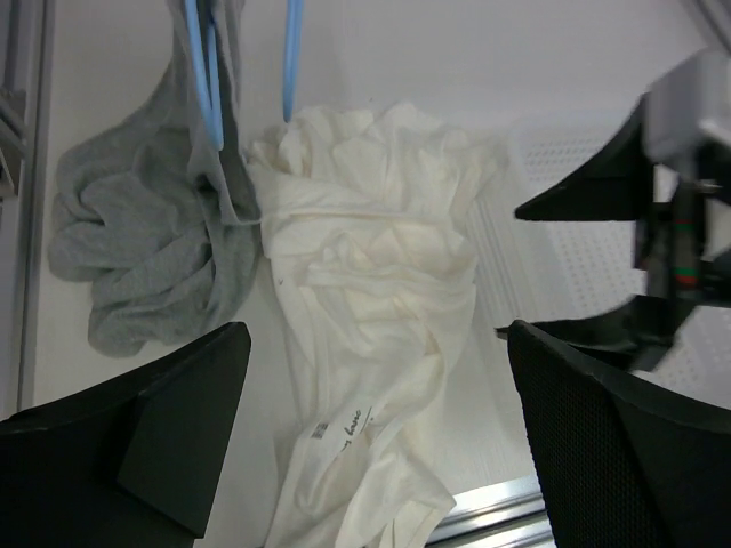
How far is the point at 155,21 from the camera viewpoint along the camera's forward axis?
55.3cm

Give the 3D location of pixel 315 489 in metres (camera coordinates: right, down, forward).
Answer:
(-0.048, 0.186, 0.386)

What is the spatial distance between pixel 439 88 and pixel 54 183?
1.546ft

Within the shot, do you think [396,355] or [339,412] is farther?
[396,355]

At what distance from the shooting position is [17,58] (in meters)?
0.458

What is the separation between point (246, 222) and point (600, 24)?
68.9 centimetres

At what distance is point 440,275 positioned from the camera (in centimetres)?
47.7

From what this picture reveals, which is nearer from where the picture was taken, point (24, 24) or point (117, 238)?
point (117, 238)

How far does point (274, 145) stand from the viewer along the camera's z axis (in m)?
0.475

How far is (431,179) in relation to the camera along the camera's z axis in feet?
1.673

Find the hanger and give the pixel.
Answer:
[291,57]

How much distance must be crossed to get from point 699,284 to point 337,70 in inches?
20.05

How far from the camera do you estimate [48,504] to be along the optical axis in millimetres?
63

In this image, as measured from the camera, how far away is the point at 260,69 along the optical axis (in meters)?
0.560

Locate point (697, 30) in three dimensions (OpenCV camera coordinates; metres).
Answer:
(0.561, -0.421, 0.760)

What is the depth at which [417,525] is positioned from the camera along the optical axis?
387 mm

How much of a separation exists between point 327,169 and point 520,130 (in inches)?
11.94

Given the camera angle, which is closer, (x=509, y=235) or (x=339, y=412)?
(x=339, y=412)
